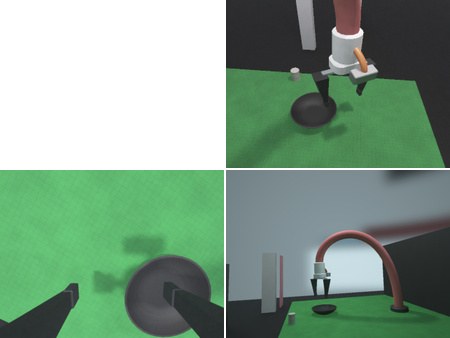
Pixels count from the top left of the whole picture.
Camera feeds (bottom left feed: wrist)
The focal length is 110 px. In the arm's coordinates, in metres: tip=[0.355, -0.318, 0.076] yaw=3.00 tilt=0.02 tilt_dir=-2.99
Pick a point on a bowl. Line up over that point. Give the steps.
Bowl: at (150, 294)
Spot straight below the gripper: (116, 271)
Error right in the image ~ 0.057 m
Error up in the image ~ -0.041 m
Image right, in the arm's axes = (cos(yaw), sin(yaw)) = (cos(3.00), sin(3.00)) = (-0.990, 0.141)
Image up, in the arm's axes = (-sin(yaw), cos(yaw)) = (-0.141, -0.990)
Move = error right * image right + error up * image up = 0.057 * (-0.990, 0.141) + (-0.041) * (-0.141, -0.990) = (-0.051, 0.049) m
Target = tip + move = (0.355, -0.318) + (-0.051, 0.049) = (0.304, -0.269) m
Length of the move = sqrt((-0.051)**2 + 0.049**2) = 0.071 m
Already lined up (within 0.02 m)? 0.071 >= 0.02, so no
